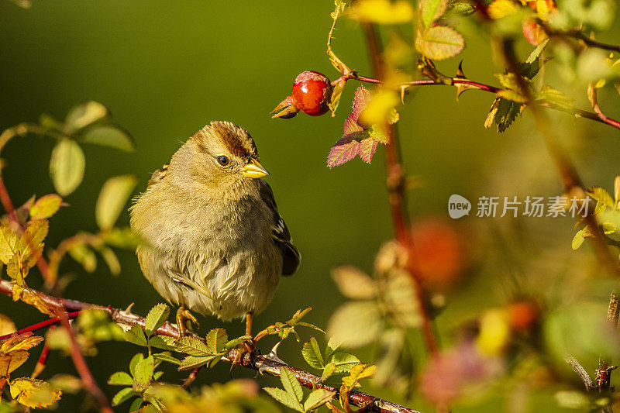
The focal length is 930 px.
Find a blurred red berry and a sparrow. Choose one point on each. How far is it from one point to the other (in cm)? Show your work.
Blurred red berry: at (438, 253), depth ≈ 22.2 cm
Sparrow: at (214, 228), depth ≈ 42.0 cm
Offset in the image plane ≈ 7.4 cm
Depth offset = 42.0 − 22.2 = 19.8 cm
Distance = √(offset in the image plane² + depth offset²) = √(7.4² + 19.8²) = 21.1 cm
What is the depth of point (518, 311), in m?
0.210
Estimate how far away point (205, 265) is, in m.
0.419
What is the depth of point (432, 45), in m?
0.229
